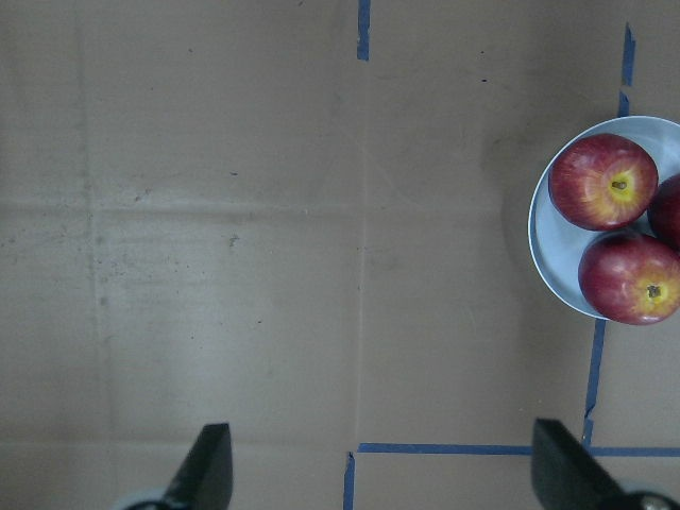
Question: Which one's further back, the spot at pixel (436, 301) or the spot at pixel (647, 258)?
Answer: the spot at pixel (436, 301)

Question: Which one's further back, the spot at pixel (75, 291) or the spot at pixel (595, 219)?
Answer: the spot at pixel (75, 291)

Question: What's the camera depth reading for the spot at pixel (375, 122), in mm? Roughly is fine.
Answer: 443 mm

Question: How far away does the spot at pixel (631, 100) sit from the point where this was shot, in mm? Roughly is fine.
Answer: 440 mm

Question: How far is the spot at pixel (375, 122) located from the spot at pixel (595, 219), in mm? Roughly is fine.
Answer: 200 mm

